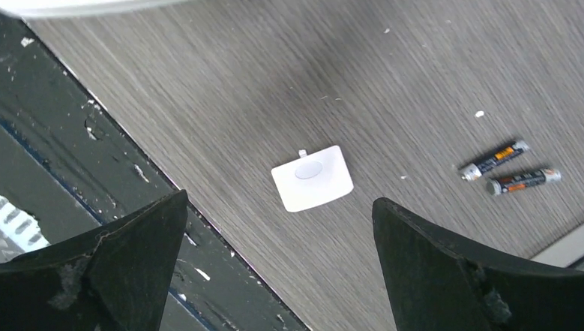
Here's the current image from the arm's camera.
Estimate depth: the spot at (97, 157). A rough figure will do.
222 millimetres
Estimate depth: the spot at (536, 250). A rough figure will do.
237 millimetres
Estimate depth: the spot at (493, 112). A rough figure will do.
211 millimetres
Estimate depth: the spot at (309, 132). A rough figure will do.
216 millimetres
